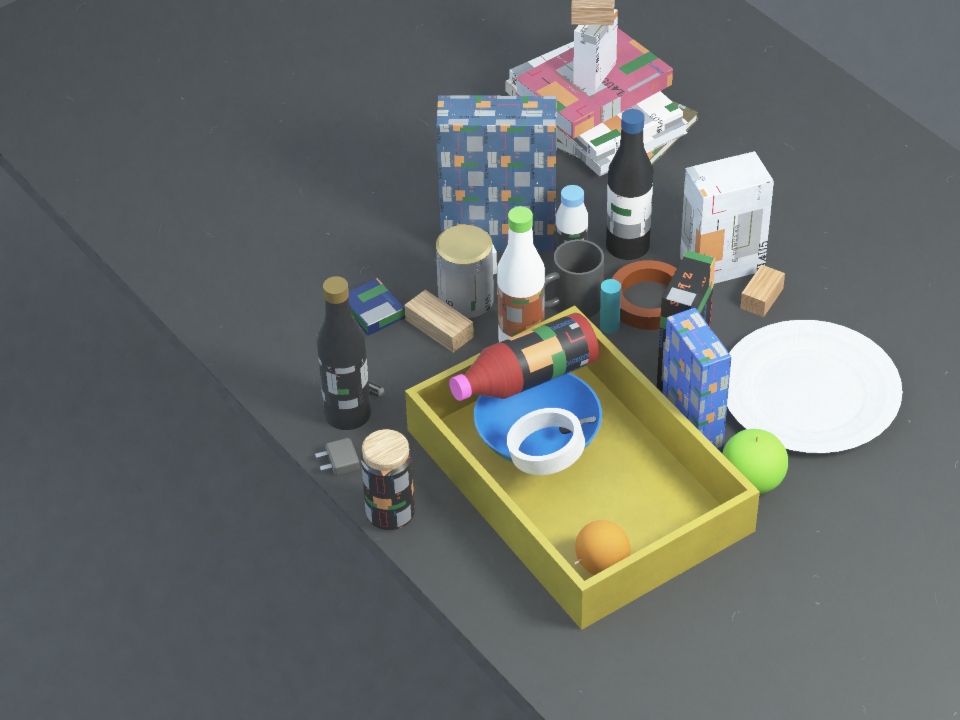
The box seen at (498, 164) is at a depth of 2.92 m.
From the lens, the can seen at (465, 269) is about 2.88 m away.
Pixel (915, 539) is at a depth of 2.69 m.
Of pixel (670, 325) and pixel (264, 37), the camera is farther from pixel (264, 37).
